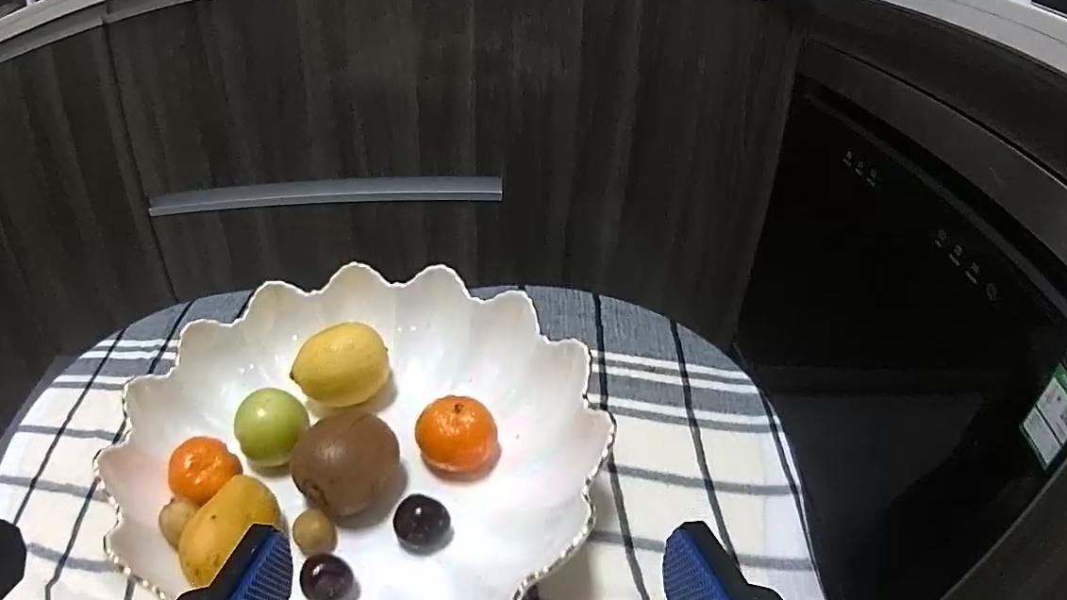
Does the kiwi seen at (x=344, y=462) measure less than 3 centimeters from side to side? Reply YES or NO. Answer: NO
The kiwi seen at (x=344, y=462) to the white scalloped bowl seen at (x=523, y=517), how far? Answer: That's roughly 100 millimeters.
